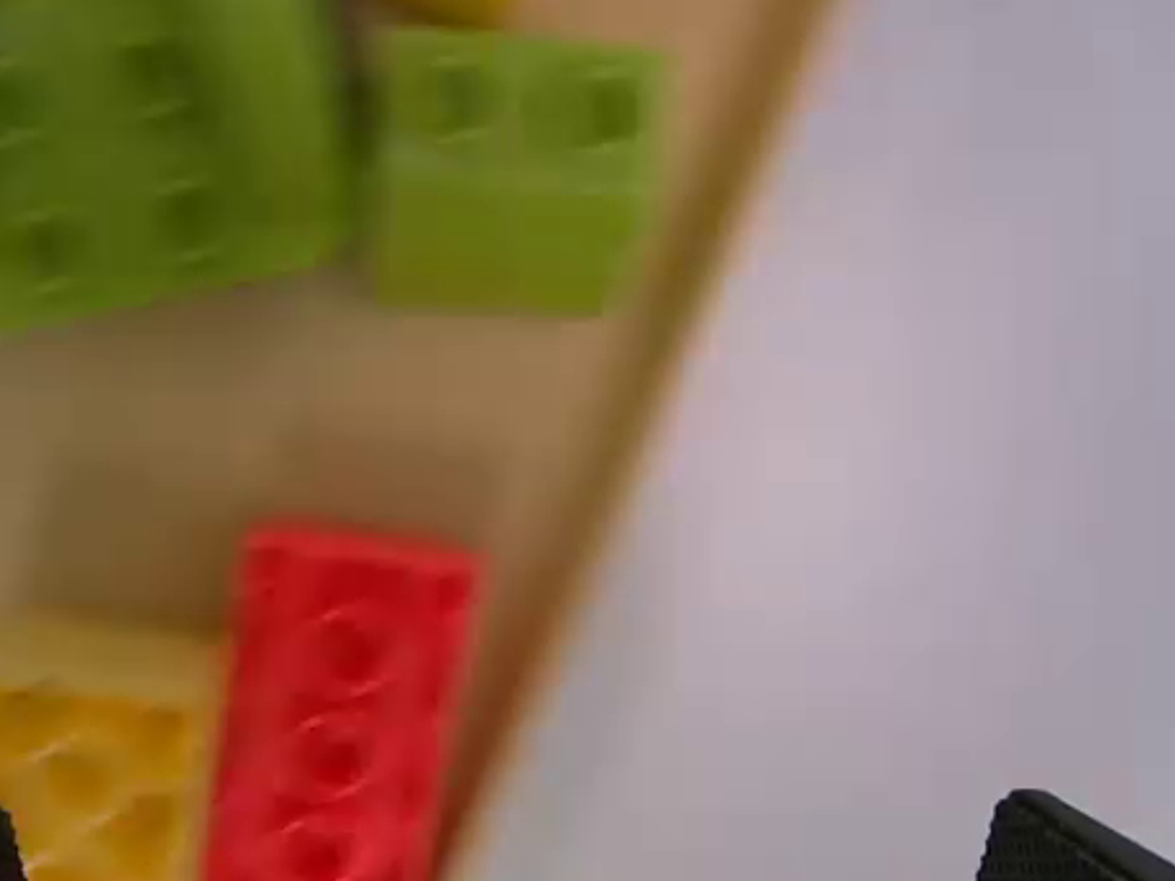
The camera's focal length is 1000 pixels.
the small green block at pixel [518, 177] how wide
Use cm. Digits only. 3.4
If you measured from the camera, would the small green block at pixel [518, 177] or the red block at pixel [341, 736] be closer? small green block
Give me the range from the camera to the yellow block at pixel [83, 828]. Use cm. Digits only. 13.4
